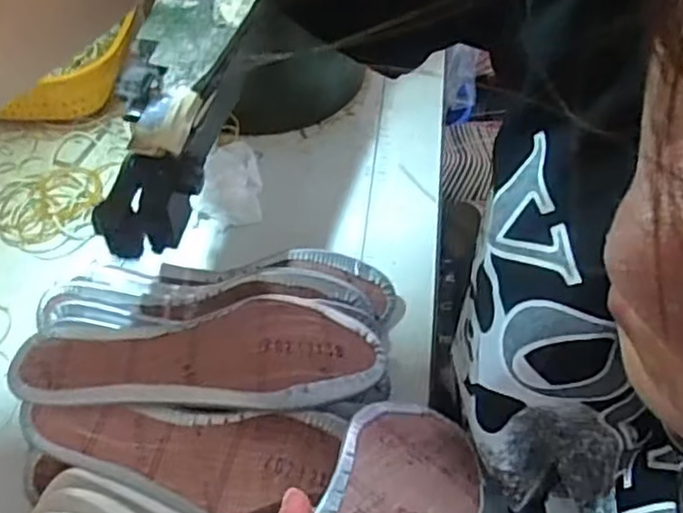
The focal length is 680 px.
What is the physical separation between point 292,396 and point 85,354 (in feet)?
0.454

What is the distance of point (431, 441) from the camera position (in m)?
0.363

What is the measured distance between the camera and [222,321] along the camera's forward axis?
44.4cm

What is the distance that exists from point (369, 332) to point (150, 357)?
5.82 inches

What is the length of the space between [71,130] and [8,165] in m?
0.067

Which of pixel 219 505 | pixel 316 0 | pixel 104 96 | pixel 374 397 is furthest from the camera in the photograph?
pixel 104 96

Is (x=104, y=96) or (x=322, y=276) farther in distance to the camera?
(x=104, y=96)

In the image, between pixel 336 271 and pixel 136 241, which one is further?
pixel 336 271

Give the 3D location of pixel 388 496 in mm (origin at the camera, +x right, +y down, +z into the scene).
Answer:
(20, 104, 311)

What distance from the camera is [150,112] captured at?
405mm

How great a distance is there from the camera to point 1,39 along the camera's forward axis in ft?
0.964

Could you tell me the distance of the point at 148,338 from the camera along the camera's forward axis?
17.50 inches

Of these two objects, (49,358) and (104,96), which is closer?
(49,358)

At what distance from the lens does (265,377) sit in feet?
1.381

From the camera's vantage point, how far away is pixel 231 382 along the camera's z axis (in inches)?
16.31

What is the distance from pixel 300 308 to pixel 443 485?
0.169 m

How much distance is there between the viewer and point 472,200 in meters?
1.215

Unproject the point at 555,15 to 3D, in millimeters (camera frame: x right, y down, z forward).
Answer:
(70, -79, 218)

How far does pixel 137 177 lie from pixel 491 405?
0.241 metres

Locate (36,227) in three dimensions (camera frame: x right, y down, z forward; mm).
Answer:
(-265, -26, 578)

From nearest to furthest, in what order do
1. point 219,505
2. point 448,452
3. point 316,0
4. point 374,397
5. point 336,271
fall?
point 316,0
point 448,452
point 219,505
point 374,397
point 336,271

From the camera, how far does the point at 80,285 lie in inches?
20.01

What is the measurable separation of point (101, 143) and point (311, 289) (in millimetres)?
286
